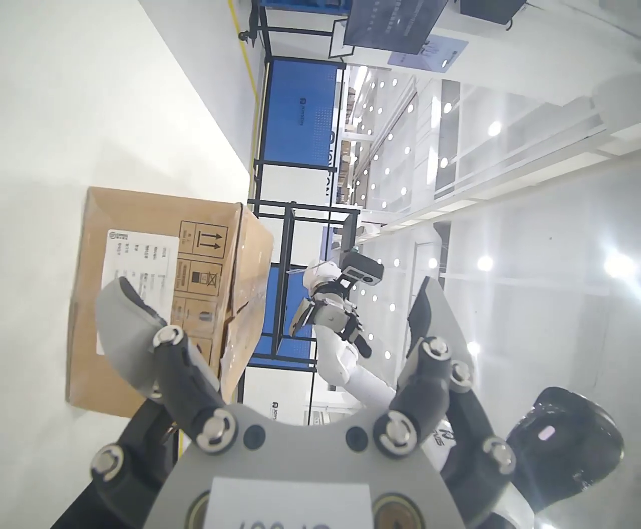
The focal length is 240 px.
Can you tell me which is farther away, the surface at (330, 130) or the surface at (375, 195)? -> the surface at (375, 195)
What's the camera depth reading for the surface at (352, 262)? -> about 0.40 m
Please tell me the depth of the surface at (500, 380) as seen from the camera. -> about 4.16 m
